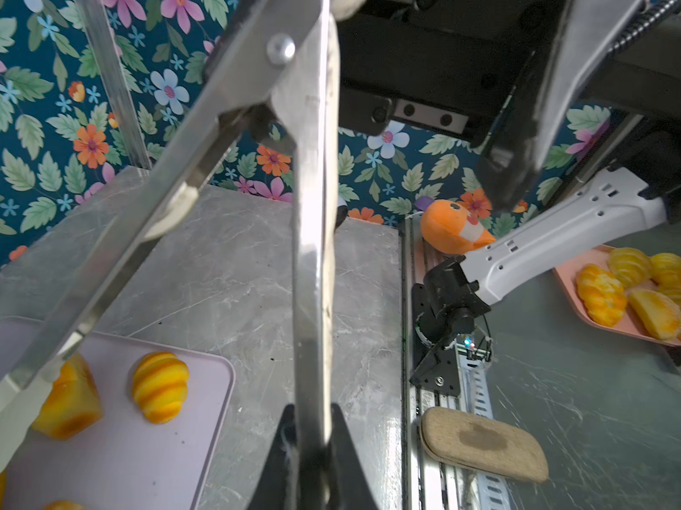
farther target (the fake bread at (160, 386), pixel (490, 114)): The fake bread at (160, 386).
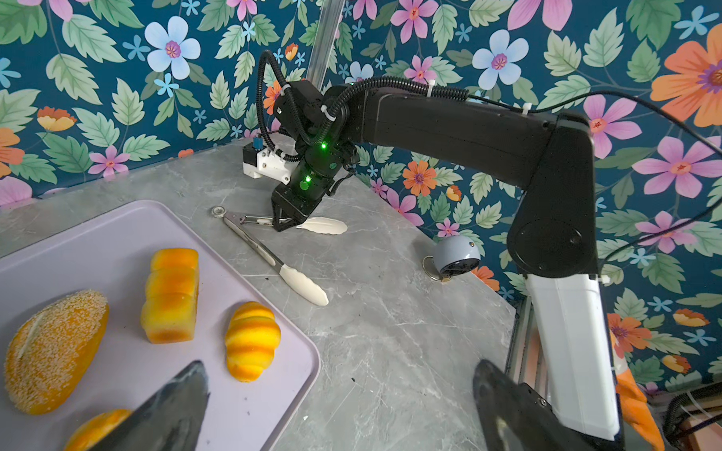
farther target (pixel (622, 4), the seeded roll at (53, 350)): Pixel (622, 4).
